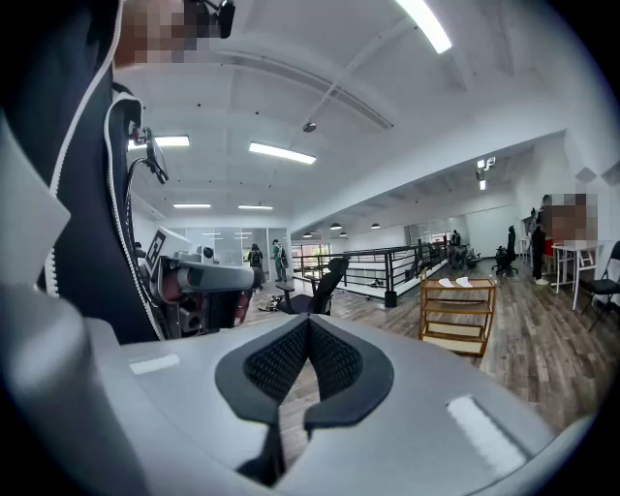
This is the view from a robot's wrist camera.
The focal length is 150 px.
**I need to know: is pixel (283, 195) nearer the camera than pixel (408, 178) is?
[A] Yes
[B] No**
B

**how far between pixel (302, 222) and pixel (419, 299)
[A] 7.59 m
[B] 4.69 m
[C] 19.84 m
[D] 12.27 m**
B

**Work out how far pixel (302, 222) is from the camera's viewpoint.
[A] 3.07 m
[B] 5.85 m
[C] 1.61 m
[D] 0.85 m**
B

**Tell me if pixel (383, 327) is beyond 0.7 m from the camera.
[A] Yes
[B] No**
A

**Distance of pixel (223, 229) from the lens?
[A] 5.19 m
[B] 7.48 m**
A

